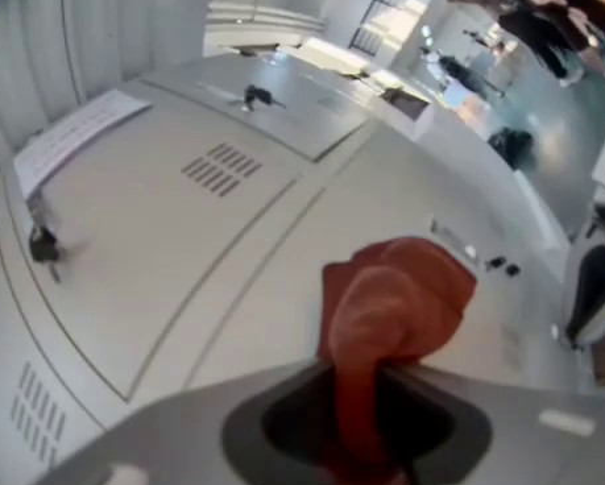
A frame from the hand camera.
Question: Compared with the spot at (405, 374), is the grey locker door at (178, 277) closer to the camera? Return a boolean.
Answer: False

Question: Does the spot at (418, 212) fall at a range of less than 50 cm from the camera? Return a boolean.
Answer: True

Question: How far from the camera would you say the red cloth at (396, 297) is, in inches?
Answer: Roughly 4 in.

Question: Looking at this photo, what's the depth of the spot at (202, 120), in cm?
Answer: Close to 25 cm.

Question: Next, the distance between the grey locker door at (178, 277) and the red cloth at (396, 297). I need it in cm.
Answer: That's roughly 15 cm.

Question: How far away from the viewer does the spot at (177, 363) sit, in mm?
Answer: Somewhere near 114 mm.

